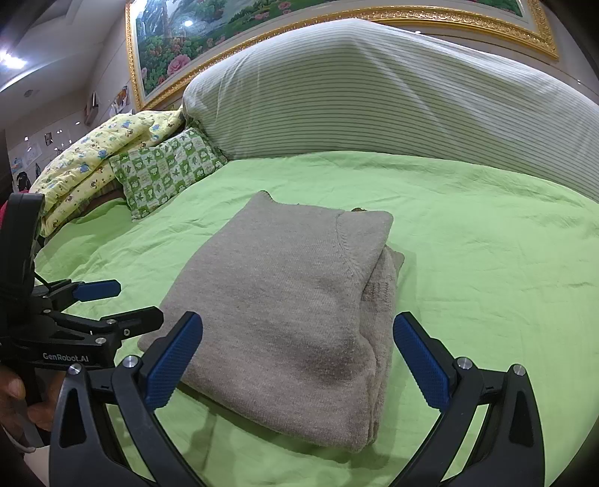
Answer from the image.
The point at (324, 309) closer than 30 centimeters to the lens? Yes
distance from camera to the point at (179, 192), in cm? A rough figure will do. That's 58 centimeters.
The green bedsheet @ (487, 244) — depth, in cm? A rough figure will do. About 23 centimeters.
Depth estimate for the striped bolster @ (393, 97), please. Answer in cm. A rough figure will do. Its depth is about 37 centimeters.
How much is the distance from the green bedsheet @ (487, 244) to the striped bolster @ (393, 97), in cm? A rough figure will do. Around 33 centimeters, point to point.
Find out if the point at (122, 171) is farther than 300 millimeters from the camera Yes
